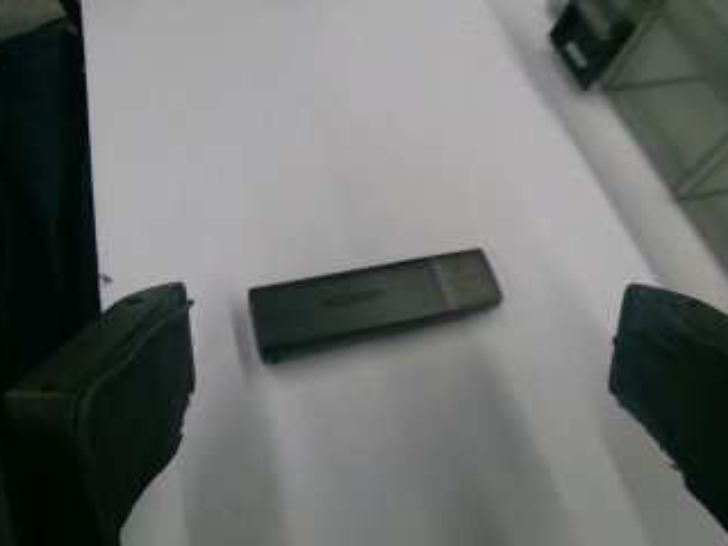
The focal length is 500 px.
> I need to know which of the spot at pixel (346, 483) and the spot at pixel (610, 255) is farther from the camera.
A. the spot at pixel (610, 255)
B. the spot at pixel (346, 483)
A
> Can you tell if the spot at pixel (301, 497) is closer to the camera than the spot at pixel (415, 262)?
A. No
B. Yes
B
> Tell me how far into the scene the spot at pixel (415, 346) sits, measured from the camera.
A. 49.9 cm
B. 12.3 cm
C. 100.5 cm
D. 24.8 cm
B
> At what distance from the camera does the spot at pixel (604, 392) appear?
A. 6.2 cm
B. 12.3 cm
B
